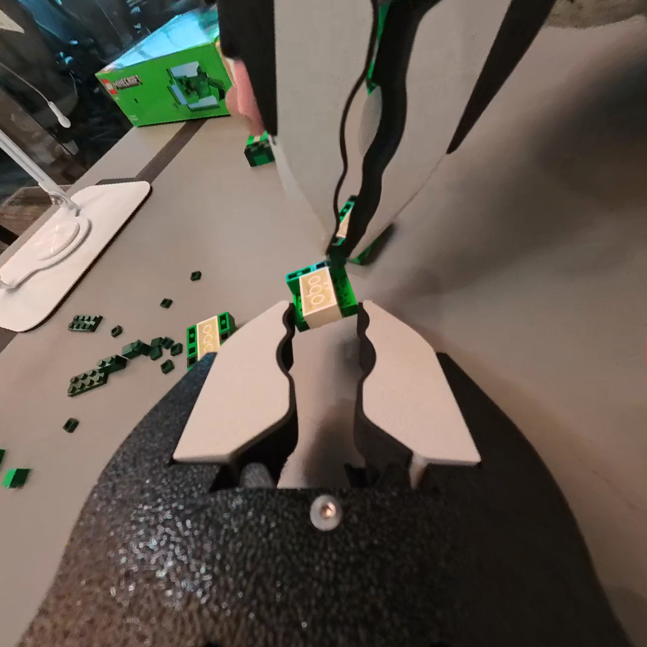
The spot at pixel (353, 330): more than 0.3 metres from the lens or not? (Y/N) N.
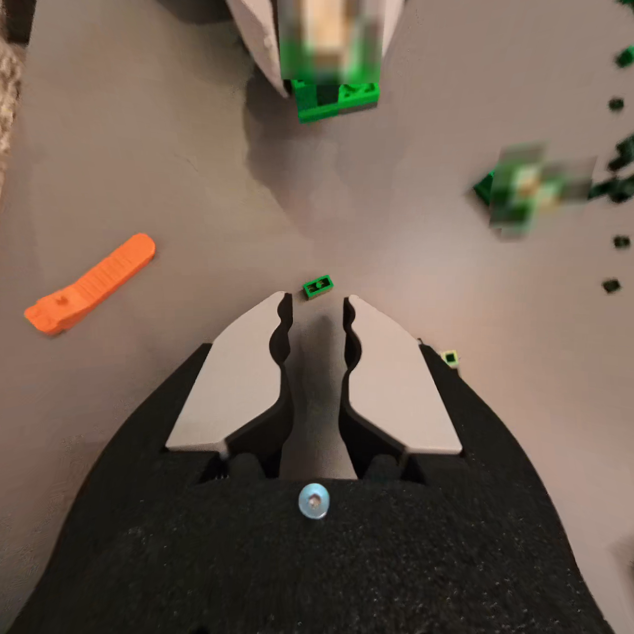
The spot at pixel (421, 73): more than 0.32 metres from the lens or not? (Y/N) N.
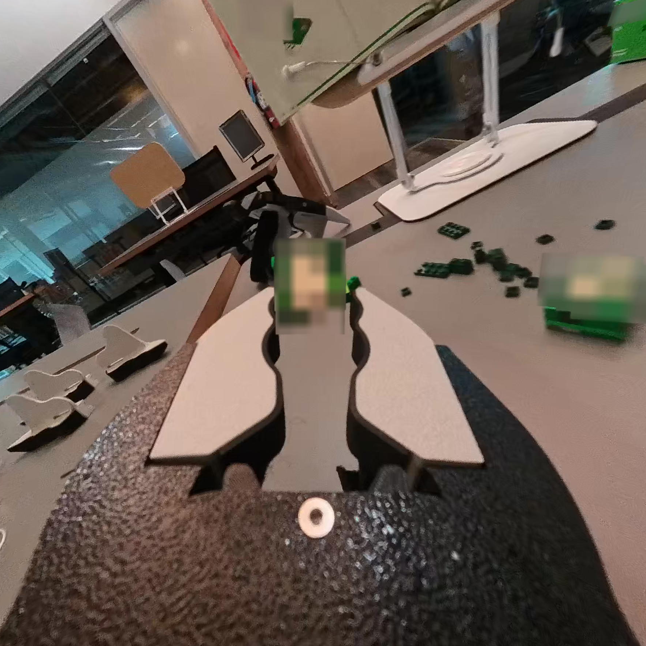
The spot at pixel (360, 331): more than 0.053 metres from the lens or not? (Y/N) Y.
